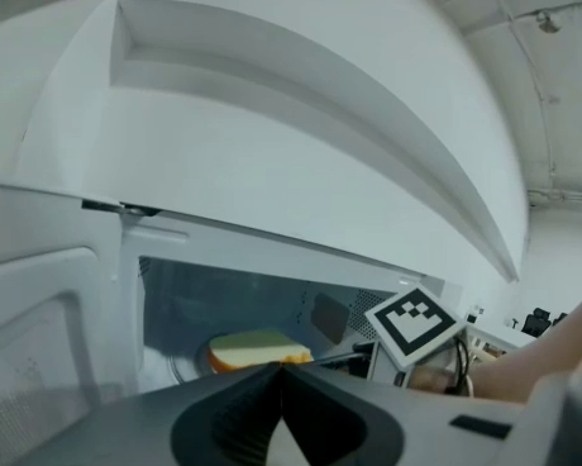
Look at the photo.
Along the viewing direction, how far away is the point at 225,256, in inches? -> Maybe 5.1 in.
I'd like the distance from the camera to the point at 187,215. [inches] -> I'd say 4.7 in.
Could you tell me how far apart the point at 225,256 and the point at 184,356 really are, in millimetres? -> Looks like 227 mm.
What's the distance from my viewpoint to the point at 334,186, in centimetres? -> Close to 58.3 cm.
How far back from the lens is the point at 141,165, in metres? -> Maybe 0.373 m.
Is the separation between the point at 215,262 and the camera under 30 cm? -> yes
